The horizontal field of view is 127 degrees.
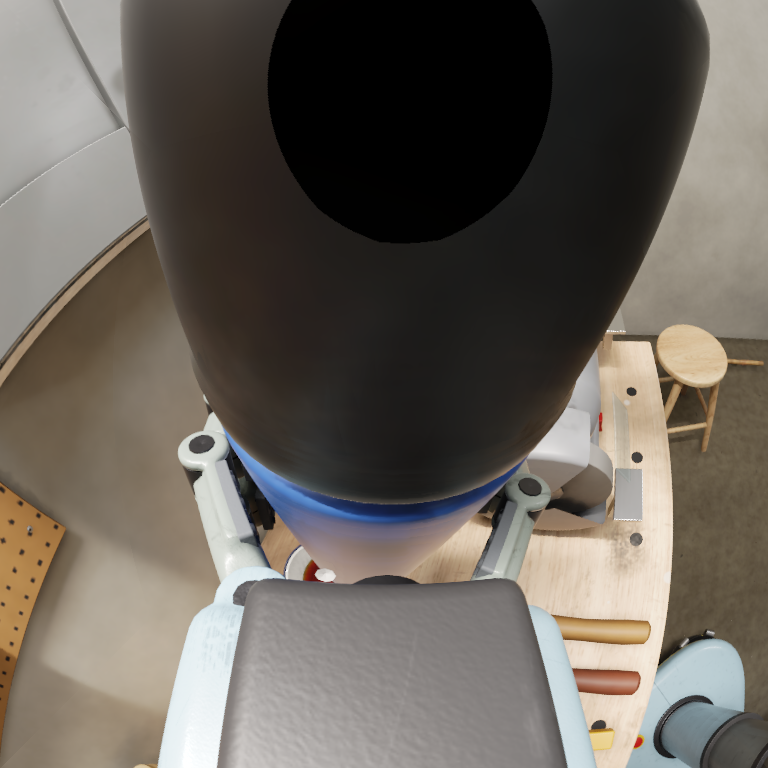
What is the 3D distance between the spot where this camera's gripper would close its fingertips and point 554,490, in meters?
0.218

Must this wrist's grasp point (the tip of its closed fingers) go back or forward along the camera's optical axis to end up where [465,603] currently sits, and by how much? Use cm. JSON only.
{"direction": "back", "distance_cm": 11.5}

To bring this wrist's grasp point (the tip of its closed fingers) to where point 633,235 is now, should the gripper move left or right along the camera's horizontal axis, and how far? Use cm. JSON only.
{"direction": "right", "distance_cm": 2.4}

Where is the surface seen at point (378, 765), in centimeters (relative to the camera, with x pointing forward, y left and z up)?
(1.6, 0.0, -3.1)

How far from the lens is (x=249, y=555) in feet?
0.204

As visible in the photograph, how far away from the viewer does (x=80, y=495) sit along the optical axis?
27.9cm

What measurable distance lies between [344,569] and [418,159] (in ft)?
0.396

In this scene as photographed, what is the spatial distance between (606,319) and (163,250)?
0.044m

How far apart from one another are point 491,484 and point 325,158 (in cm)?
5.4

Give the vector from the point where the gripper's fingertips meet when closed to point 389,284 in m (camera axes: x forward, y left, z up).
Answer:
(-0.125, -0.005, 0.017)

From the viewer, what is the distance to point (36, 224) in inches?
4.24

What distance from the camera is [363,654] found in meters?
0.025

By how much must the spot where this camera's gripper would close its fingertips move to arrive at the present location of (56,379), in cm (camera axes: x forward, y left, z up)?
(11.6, 35.9, 1.5)

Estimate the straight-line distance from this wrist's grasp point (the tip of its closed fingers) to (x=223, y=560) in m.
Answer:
0.094

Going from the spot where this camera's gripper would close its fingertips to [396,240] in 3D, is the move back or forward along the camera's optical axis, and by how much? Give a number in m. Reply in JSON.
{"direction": "back", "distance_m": 0.122}

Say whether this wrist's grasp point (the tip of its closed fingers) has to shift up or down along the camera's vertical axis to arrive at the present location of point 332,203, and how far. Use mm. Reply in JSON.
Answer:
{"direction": "up", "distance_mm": 23}

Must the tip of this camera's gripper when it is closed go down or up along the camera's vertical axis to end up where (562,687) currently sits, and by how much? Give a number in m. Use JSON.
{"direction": "down", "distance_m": 0.037}

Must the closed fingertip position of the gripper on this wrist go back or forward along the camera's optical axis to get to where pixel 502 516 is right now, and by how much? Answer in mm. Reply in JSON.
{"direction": "back", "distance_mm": 59}

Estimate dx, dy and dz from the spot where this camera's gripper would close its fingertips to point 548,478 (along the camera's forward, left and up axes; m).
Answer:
(0.113, -0.142, -0.068)

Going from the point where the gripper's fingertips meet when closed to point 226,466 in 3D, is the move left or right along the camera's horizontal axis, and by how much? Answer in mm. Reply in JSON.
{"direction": "left", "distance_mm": 35}
